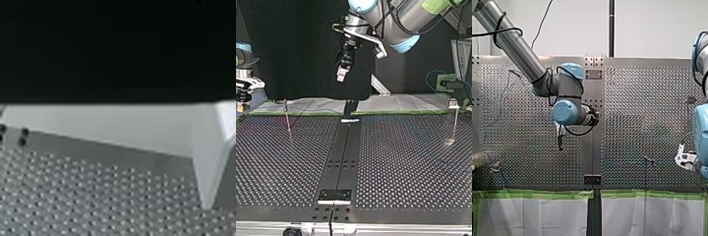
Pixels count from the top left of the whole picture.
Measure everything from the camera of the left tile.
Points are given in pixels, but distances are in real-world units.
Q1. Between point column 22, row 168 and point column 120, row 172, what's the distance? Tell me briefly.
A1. Close to 11.8 cm.

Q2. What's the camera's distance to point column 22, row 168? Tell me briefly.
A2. Estimated at 83.5 cm.

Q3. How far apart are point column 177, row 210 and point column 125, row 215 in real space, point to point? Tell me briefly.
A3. Straight line: 6.6 cm.

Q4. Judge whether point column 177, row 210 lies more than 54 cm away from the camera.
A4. Yep.

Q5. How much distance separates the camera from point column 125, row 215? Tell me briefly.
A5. 77.8 cm, roughly.

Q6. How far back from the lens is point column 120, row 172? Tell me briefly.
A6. 86.9 cm.

